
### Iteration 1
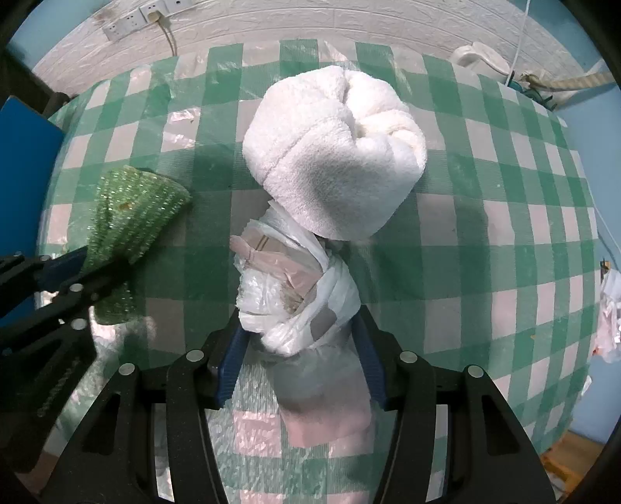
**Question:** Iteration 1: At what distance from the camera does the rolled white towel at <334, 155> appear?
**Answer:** 7.1 cm

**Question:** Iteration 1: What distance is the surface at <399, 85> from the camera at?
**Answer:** 13.5 cm


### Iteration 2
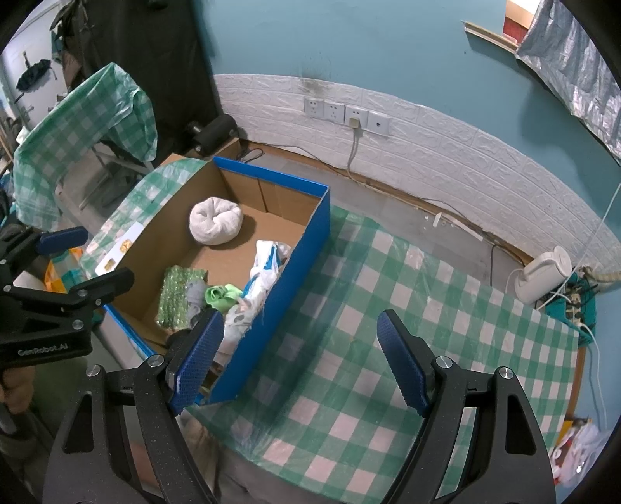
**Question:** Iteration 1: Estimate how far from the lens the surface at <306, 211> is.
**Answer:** 9.0 cm

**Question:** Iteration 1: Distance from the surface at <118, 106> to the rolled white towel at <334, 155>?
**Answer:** 21.4 cm

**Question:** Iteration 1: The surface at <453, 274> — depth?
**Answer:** 13.1 cm

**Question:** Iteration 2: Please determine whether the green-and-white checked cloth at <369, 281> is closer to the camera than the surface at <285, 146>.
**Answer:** yep

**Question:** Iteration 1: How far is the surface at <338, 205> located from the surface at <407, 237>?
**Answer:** 7.2 cm

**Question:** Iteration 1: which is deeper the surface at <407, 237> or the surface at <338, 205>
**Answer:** the surface at <407, 237>

